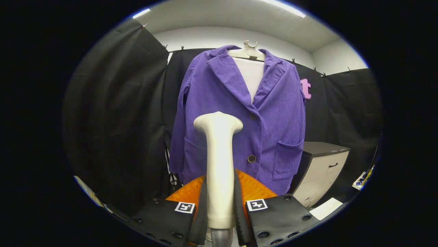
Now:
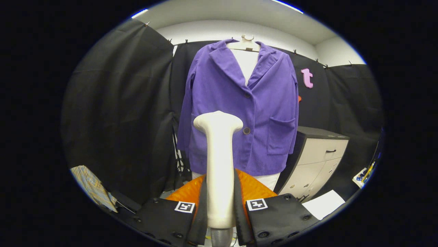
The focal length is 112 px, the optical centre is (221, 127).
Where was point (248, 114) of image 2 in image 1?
[254, 139]
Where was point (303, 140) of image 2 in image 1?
[309, 160]
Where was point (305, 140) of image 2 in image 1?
[311, 160]
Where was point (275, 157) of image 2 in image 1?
[280, 181]
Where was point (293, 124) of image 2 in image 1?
[301, 146]
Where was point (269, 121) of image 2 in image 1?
[277, 145]
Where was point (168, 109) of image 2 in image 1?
[160, 122]
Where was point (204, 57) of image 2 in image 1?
[200, 65]
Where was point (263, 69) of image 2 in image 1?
[271, 82]
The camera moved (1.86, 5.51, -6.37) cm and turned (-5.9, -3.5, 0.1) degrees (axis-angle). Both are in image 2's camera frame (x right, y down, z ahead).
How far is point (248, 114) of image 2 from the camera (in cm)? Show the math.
Match in image 1: (254, 139)
Lens distortion: small
Corrected for the turn = (254, 139) rotated by (5.9, 3.5, -0.1) degrees = (261, 127)
Parallax in x = 261 - 248 = 13 px
Pixels from centre = 261 - 221 = 40 px
Depth = (focal length * move right - pixels from centre * move ahead) / parallax = (112 * 1.86 - 40 * (-6.37)) / 13 = (208.32 - (-254.8)) / 13 = 463.12 / 13 = 35.6 cm
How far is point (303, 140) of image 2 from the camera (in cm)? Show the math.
Match in image 1: (309, 160)
Lens distortion: too large to triangulate
Depth ≈ 37.9 cm
